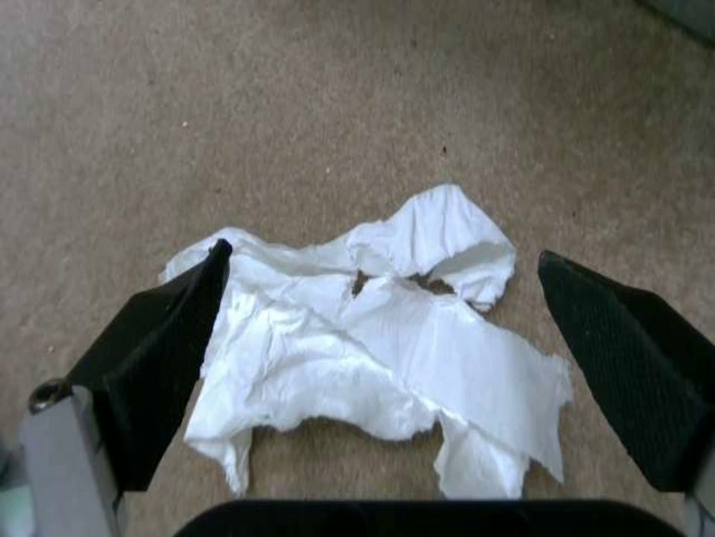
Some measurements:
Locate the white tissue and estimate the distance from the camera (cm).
(x=372, y=344), 18.7 cm

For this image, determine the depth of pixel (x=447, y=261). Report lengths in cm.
20.1 cm

